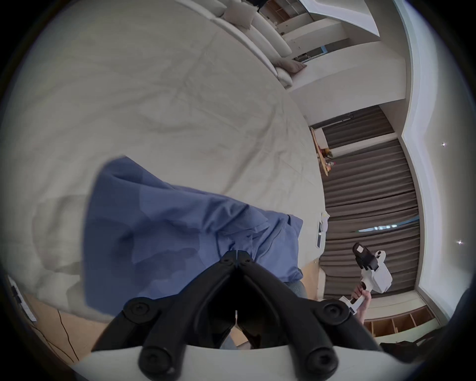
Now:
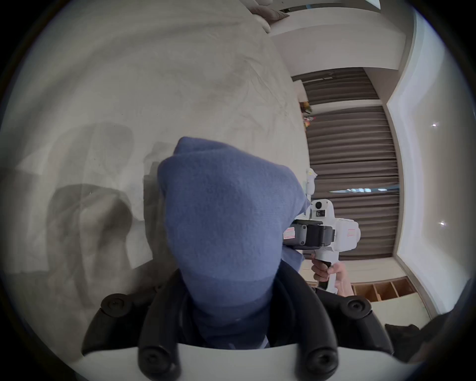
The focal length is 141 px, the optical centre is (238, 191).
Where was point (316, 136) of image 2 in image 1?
[339, 178]
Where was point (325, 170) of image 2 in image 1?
[350, 211]
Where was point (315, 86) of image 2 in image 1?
[336, 129]
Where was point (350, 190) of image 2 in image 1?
[375, 227]
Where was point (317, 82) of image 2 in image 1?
[337, 125]
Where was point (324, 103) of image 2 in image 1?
[344, 145]
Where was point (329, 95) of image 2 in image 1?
[348, 136]
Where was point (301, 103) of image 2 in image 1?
[322, 150]
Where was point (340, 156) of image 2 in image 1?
[363, 195]
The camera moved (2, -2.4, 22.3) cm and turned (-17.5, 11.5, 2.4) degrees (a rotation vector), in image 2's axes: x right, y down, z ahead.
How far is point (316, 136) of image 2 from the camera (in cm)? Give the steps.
In image 1: (339, 178)
Lens distortion: too large to triangulate
Estimated depth ≈ 261.7 cm
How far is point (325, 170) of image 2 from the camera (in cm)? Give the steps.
In image 1: (350, 211)
Lens distortion: too large to triangulate
Estimated depth ≈ 255.6 cm
